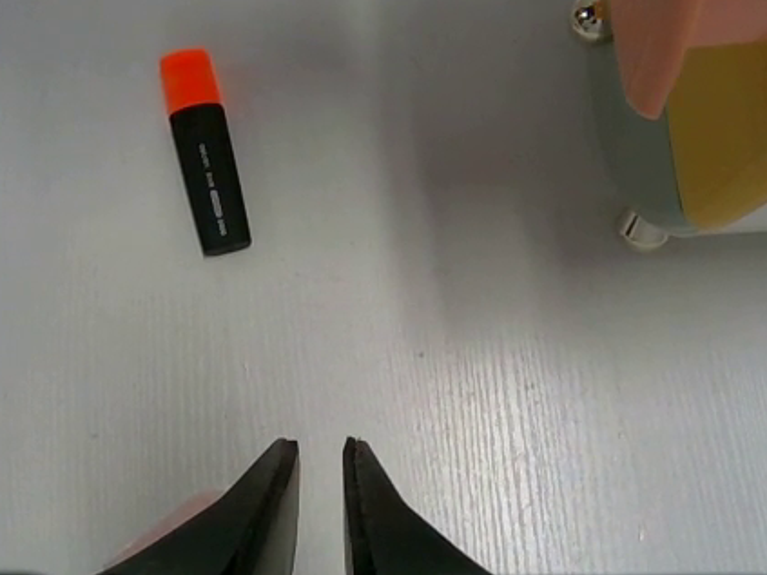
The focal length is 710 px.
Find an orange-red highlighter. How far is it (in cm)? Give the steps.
Location: (198, 122)
Endpoints: (181, 50), (228, 252)
Span in the image = sqrt((228 - 181)^2 + (252 - 50)^2) = 207 px
Actual span: about 10.6 cm
Distance from the camera = focal length * actual span / span in the image = 710 * 10.6 / 207 = 36.4 cm
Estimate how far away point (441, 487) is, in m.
0.326
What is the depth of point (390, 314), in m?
0.341
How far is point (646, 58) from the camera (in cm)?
16.6
